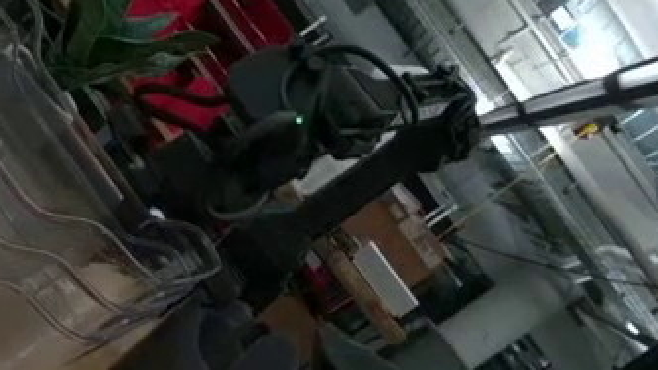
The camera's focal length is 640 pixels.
### How far does the camera sit from pixel column 452, row 197, in meters?
4.54 m.

### i need the depth for pixel column 324, row 14
Give it in meters.
4.54 m.

### Distance of pixel column 402, row 254 from the lens, in meters?
2.72 m.

### Say the depth of pixel column 205, row 182. Give it in meters.
0.48 m.

### farther from camera: pixel column 231, row 83 than pixel column 552, row 317? Write 1 for yes and 0 for no.
0

### Range to pixel column 432, row 144, in meters?
0.74 m.

